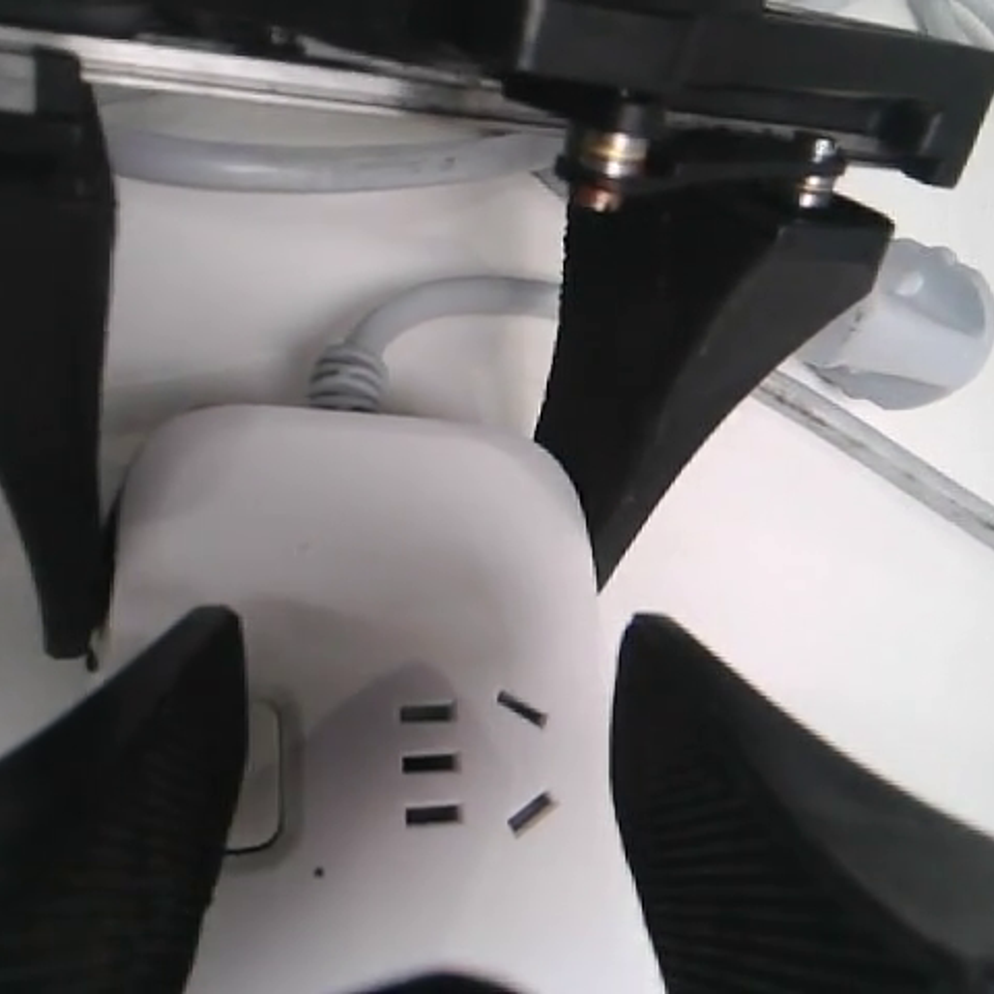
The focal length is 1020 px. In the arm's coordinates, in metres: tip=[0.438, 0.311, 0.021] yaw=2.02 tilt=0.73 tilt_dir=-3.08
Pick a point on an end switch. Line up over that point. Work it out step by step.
End switch: pixel (261, 777)
Where the gripper would land: (386, 745)
Error right in the image ~ -0.016 m
Error up in the image ~ -0.004 m
Image right, in the arm's axes = (cos(yaw), sin(yaw)) = (cos(2.02), sin(2.02)) = (-0.434, 0.901)
Image up, in the arm's axes = (-sin(yaw), cos(yaw)) = (-0.901, -0.434)
Move = error right * image right + error up * image up = -0.016 * (-0.434, 0.901) + (-0.004) * (-0.901, -0.434) = (0.011, -0.013) m
New position = tip + move = (0.438, 0.311) + (0.011, -0.013) = (0.449, 0.298) m
Length of the move = sqrt(0.011**2 + (-0.013)**2) = 0.017 m
Lined up to begin with (within 0.02 m)? 0.017 < 0.02, so yes
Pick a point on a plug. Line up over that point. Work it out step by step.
Plug: pixel (905, 322)
Where the gripper would land: (386, 745)
Error right in the image ~ 0.107 m
Error up in the image ~ 0.083 m
Image right, in the arm's axes = (cos(yaw), sin(yaw)) = (cos(2.02), sin(2.02)) = (-0.434, 0.901)
Image up, in the arm's axes = (-sin(yaw), cos(yaw)) = (-0.901, -0.434)
Move = error right * image right + error up * image up = 0.107 * (-0.434, 0.901) + 0.083 * (-0.901, -0.434) = (-0.121, 0.060) m
New position = tip + move = (0.438, 0.311) + (-0.121, 0.060) = (0.317, 0.371) m
Length of the move = sqrt((-0.121)**2 + 0.060**2) = 0.135 m
Lined up to begin with (within 0.02 m)? 0.135 >= 0.02, so no
